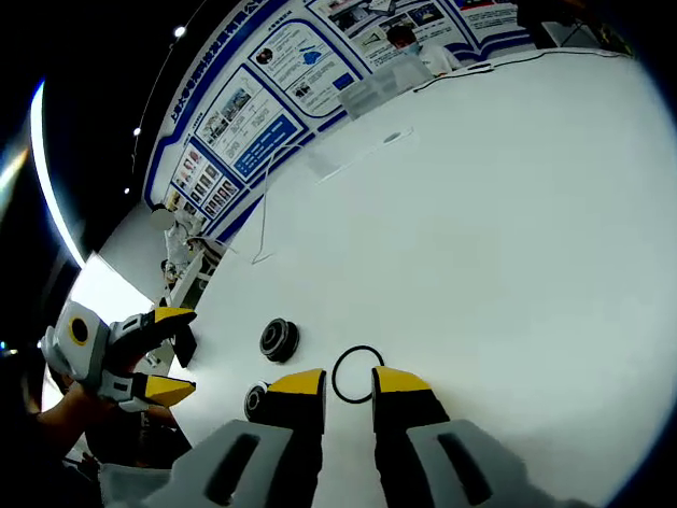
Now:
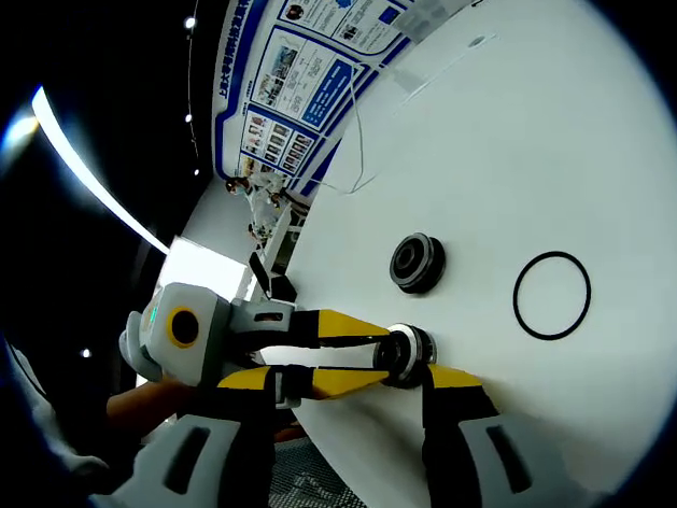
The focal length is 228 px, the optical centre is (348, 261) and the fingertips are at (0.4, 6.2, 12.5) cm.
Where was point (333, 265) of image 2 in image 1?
[226, 327]
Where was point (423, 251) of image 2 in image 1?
[281, 332]
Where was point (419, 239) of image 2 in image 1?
[280, 323]
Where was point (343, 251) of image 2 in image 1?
[236, 317]
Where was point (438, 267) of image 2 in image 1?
[291, 344]
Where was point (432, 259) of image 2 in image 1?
[286, 339]
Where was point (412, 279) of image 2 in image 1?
[272, 351]
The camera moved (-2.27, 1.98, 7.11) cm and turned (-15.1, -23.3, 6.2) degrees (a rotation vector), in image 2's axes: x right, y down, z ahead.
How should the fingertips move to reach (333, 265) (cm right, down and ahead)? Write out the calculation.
Same point in image 1: (226, 327)
Lens distortion: too large to triangulate
Depth ≈ 35.1 cm
Right of the camera = (x - centre x) × depth / focal length = (333 - 348) × 35.1 / 228 = -2.3 cm
Down from the camera = (y - centre y) × depth / focal length = (265 - 261) × 35.1 / 228 = 0.6 cm
Offset = (right, down, depth) - fingertips = (-2.3, 0.6, 35.1) - (0.4, 6.2, 12.5) = (-2.7, -5.6, 22.6) cm
Is that point where the fingertips would close? no
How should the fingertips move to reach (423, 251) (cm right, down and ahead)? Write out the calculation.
Same point in image 1: (281, 332)
Lens distortion: too large to triangulate
Depth ≈ 15.0 cm
Right of the camera ≈ 5.1 cm
Down from the camera ≈ -0.7 cm
Offset = (right, down, depth) - fingertips = (5.1, -0.7, 15.0) - (0.4, 6.2, 12.5) = (4.7, -6.9, 2.5) cm
Is that point where the fingertips would close? no
